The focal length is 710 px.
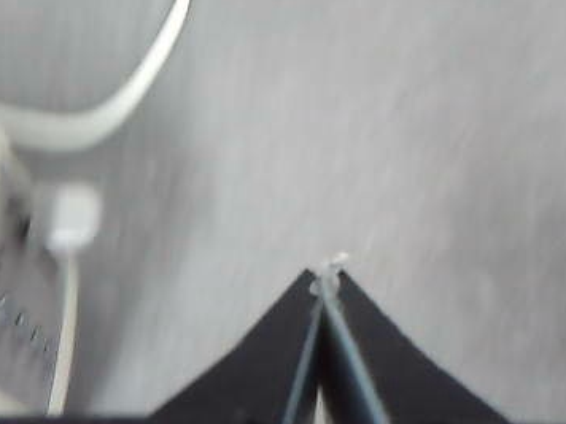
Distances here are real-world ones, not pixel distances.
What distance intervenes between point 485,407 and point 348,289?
0.042 metres

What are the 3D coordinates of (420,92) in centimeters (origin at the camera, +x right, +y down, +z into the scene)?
(9.6, -8.3, 48.9)

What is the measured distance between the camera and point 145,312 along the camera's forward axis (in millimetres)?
421

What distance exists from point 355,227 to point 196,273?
0.327ft

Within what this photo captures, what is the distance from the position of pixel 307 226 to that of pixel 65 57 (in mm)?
207

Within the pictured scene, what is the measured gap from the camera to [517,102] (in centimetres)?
48.6

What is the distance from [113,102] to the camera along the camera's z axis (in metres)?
0.479

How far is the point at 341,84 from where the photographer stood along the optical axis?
491mm

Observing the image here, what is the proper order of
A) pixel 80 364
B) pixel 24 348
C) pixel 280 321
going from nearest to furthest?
pixel 280 321, pixel 24 348, pixel 80 364

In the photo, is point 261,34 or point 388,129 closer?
point 388,129

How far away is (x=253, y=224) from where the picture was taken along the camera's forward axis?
0.445 meters

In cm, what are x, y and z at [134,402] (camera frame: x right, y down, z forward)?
(-7.8, 10.0, 39.9)

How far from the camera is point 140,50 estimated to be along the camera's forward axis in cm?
50.1

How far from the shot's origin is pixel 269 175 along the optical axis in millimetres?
460

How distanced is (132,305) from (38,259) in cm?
10.2

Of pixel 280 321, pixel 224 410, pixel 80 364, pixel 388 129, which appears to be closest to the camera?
pixel 224 410

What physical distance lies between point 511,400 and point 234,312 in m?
0.162

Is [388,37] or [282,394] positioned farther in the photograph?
[388,37]

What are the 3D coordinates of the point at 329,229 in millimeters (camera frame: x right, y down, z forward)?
(29, 11, 444)

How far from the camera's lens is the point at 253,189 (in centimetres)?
45.5

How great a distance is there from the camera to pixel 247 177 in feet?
1.506

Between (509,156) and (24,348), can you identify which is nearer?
(24,348)

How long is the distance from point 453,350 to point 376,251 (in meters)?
0.073
